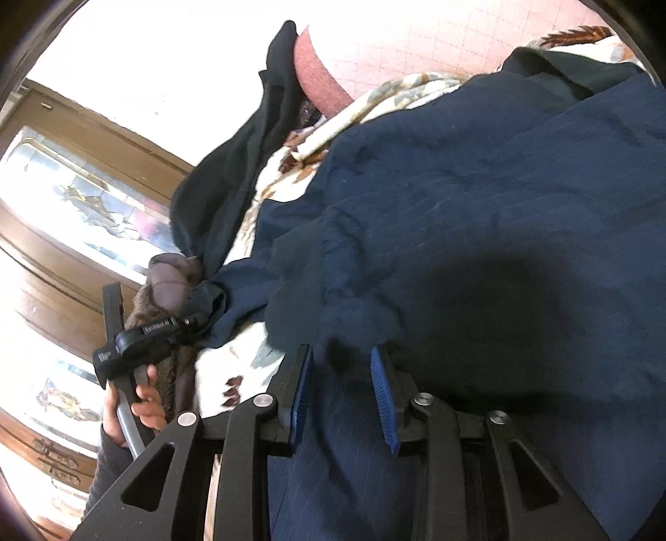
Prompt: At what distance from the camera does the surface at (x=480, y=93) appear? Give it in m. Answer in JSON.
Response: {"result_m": 0.119}

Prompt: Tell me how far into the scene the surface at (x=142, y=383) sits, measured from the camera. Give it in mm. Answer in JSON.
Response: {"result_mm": 220}

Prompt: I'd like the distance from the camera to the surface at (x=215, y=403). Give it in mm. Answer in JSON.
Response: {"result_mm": 250}

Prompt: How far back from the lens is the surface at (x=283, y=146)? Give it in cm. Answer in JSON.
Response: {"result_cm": 40.1}

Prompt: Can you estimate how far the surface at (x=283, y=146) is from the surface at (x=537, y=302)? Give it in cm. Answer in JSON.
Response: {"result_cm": 44.6}

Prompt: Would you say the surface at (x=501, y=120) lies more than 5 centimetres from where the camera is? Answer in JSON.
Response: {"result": true}

